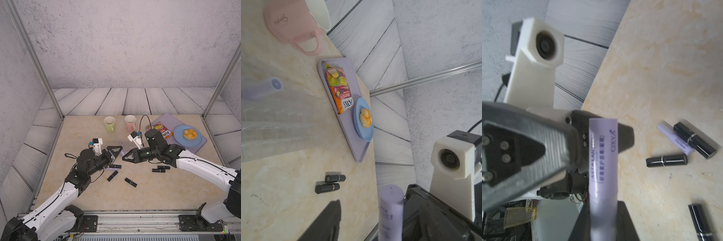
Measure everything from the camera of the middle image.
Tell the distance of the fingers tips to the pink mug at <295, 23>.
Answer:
0.316 metres
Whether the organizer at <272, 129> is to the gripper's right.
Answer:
no
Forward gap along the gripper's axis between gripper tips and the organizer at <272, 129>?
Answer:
0.163 metres
